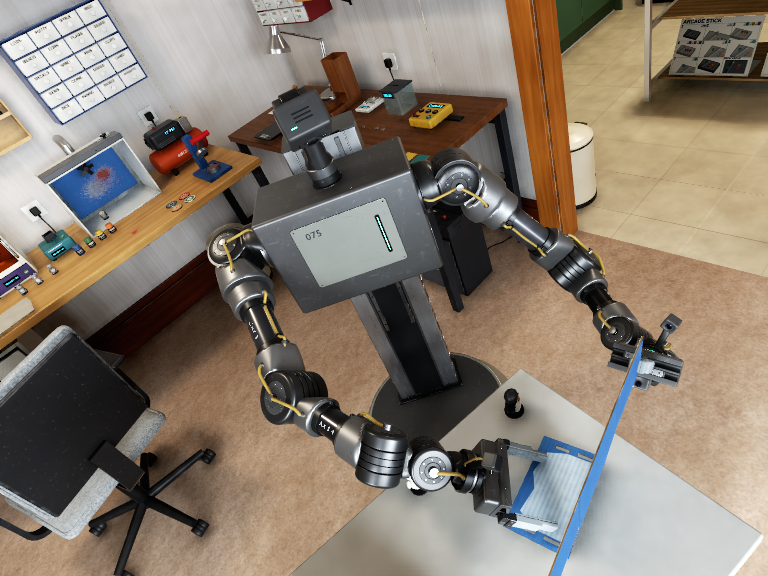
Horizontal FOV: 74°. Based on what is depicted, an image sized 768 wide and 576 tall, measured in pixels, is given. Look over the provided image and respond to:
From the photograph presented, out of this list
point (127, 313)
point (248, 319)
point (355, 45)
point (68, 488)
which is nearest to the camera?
point (248, 319)

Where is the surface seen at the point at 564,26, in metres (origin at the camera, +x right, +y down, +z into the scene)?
(1.368, -1.981, 3.843)

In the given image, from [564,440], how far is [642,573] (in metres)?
0.24

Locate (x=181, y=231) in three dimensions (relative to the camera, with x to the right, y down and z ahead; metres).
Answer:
(-1.189, -0.332, 2.979)

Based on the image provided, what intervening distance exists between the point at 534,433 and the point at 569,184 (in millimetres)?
1650

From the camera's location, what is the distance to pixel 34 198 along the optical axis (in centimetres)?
244.8

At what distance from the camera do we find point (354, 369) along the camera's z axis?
91.56 inches

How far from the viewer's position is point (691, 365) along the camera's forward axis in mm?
1813

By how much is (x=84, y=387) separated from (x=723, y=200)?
2.69 m

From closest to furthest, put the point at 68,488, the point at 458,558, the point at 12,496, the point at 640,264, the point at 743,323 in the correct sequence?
the point at 458,558 → the point at 12,496 → the point at 68,488 → the point at 743,323 → the point at 640,264

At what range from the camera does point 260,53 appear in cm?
296.6

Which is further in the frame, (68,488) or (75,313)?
(75,313)

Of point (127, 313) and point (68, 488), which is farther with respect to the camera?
point (127, 313)

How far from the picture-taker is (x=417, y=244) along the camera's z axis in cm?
113.0

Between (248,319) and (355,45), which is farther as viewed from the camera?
(355,45)

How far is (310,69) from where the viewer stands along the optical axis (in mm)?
3007

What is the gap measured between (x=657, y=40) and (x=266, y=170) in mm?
2975

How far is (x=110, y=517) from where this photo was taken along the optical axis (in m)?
2.05

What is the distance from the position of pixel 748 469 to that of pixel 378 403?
115.8 centimetres

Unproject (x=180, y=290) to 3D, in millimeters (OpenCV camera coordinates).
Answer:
(-1230, 15, 3065)

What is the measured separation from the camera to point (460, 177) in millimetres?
1049

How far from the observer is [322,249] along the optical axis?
1.10 m

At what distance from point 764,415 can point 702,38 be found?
2.36 metres
